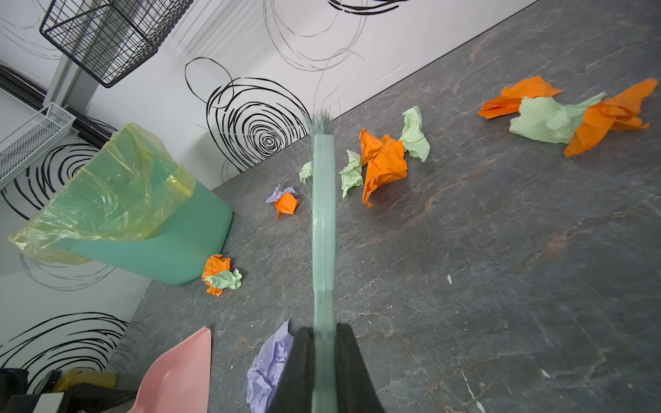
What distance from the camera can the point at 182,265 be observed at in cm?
46.8

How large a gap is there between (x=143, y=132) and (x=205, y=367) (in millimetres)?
404

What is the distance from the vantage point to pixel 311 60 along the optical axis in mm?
499

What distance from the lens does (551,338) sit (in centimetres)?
16.4

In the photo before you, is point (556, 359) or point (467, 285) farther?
point (467, 285)

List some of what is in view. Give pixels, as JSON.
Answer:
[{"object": "brush", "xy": [324, 214]}]

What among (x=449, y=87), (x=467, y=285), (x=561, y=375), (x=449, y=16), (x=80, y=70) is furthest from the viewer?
(x=80, y=70)

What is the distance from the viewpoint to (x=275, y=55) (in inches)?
19.78

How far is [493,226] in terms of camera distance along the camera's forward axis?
22.4cm

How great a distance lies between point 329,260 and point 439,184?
0.791ft

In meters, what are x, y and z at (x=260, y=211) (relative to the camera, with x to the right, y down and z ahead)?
(-0.138, 0.011, 0.512)

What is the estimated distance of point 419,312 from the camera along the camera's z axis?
22.2 centimetres

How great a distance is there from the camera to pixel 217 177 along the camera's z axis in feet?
2.659

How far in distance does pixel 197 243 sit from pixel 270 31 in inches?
16.95

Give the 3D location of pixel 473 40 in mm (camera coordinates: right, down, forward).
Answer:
(258, -264, 394)

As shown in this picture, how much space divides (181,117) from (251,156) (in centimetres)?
21.1

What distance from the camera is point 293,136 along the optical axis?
2.123ft

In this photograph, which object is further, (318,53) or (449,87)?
(318,53)
